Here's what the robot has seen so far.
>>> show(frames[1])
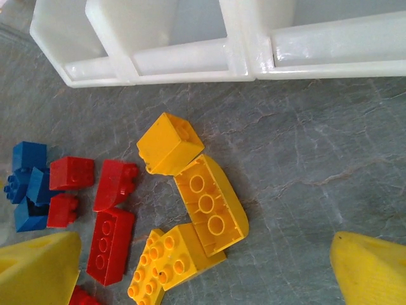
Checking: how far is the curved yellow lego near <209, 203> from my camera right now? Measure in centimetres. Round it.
About 18 cm
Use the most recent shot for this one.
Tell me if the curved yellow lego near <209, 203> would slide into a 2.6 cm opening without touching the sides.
No
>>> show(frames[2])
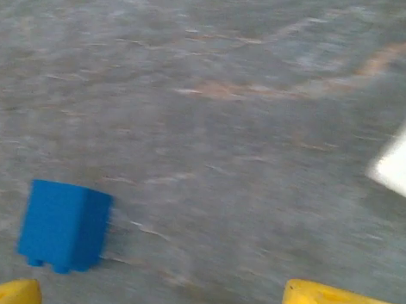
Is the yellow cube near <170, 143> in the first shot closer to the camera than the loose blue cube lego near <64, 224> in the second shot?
No
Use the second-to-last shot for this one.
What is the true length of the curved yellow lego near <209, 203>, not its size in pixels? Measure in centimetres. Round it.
About 6 cm
